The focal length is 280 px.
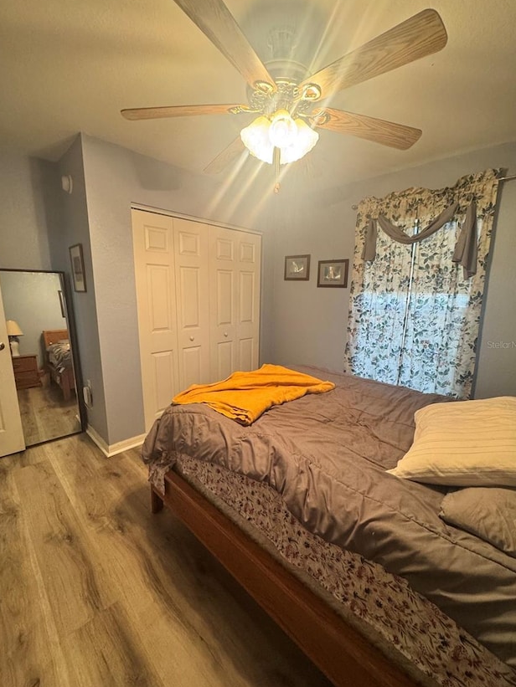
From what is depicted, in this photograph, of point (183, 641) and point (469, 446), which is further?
point (183, 641)

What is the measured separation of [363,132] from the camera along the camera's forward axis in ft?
4.46

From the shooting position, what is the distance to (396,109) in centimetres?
167

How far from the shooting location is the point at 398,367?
2.59 metres

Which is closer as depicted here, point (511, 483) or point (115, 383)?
point (511, 483)

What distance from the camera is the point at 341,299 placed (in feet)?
9.80

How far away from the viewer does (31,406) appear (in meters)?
2.53

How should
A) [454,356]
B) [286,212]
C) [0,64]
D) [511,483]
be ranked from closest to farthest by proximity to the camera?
[511,483]
[0,64]
[454,356]
[286,212]

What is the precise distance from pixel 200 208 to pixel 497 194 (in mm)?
2386

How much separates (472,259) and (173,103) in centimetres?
231

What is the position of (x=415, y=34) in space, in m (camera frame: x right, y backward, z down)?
(0.45, -0.80, -0.89)

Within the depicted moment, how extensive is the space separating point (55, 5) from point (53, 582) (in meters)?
2.50

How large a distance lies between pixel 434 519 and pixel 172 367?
7.78 feet

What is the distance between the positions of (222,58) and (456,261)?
2.03 meters

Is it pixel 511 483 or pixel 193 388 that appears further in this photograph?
pixel 193 388

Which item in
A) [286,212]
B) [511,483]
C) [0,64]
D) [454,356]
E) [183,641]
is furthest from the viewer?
[286,212]

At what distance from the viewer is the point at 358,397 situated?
6.11ft

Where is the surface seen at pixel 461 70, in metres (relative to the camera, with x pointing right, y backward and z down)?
(1.00, -1.37, -1.34)

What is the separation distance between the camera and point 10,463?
2.24m

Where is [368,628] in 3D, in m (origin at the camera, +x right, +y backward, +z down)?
(0.36, -0.90, 0.92)

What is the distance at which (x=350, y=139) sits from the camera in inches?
78.3

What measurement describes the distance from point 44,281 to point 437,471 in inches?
121

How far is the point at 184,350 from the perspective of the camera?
9.26 ft
